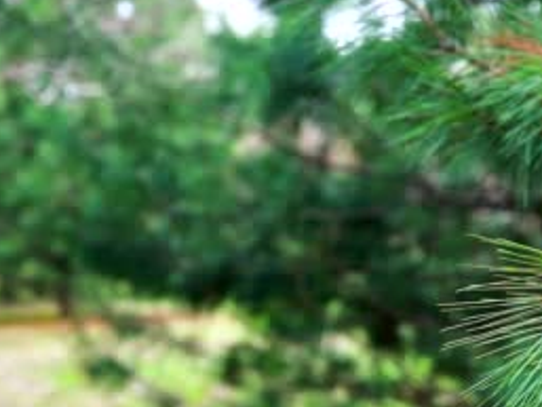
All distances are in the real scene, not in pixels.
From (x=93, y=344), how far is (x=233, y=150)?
1.34m

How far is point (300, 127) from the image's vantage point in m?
4.72

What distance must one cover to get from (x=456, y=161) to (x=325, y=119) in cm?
227

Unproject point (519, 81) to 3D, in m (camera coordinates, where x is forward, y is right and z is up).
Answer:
(1.85, 0.42, 0.21)

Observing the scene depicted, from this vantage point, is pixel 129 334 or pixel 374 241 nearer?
pixel 374 241

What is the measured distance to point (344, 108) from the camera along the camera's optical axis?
4.32 metres

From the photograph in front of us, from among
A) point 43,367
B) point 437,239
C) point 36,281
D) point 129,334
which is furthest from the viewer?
point 43,367

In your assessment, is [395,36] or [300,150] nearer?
[395,36]

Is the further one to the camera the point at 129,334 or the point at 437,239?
the point at 129,334

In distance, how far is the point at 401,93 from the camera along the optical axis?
221 cm

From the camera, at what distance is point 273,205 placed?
454cm

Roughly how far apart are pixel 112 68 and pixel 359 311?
67.8 inches

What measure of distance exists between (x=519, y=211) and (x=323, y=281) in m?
0.83

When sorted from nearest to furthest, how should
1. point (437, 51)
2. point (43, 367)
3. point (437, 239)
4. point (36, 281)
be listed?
point (437, 51), point (437, 239), point (36, 281), point (43, 367)

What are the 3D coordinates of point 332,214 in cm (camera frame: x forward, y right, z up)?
(436, 24, -4)

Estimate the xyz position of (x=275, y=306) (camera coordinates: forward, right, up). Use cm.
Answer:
(455, 2, -43)

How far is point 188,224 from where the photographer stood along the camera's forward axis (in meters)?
4.74

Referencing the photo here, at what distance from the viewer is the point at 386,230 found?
4406mm

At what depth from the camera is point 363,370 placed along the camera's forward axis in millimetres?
4614

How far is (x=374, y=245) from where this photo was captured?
4.40 metres

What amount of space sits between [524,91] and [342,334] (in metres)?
2.79

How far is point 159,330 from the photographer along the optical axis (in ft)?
17.1

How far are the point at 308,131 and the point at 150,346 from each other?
1.28 m
